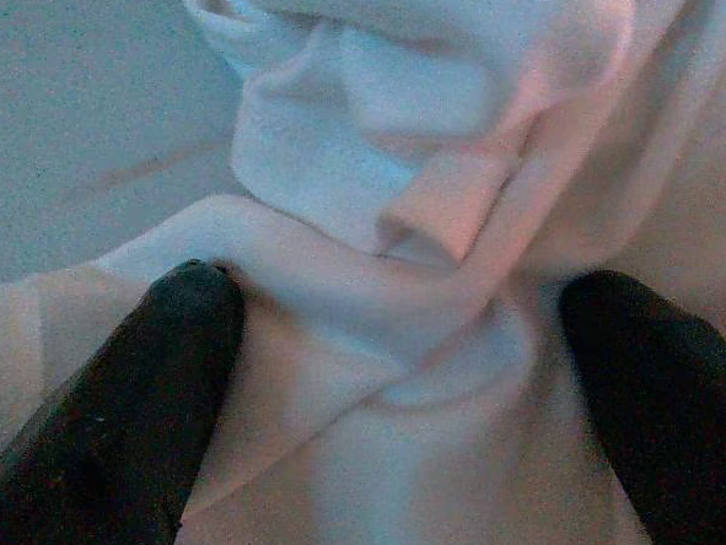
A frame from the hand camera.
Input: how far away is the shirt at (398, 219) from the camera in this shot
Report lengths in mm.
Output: The shirt at (398, 219) sits about 81 mm away.
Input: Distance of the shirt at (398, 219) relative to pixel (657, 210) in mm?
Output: I get 48 mm.
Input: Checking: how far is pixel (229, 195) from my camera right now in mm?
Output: That's 92 mm.
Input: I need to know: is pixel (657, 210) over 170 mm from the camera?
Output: nope
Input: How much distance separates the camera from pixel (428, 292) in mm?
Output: It's about 84 mm away.
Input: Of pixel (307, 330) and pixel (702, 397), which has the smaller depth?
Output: Pixel (702, 397), by the look of it.
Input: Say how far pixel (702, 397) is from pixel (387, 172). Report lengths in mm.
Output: Estimated: 55 mm.
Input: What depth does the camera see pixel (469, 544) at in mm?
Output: Estimated at 84 mm.
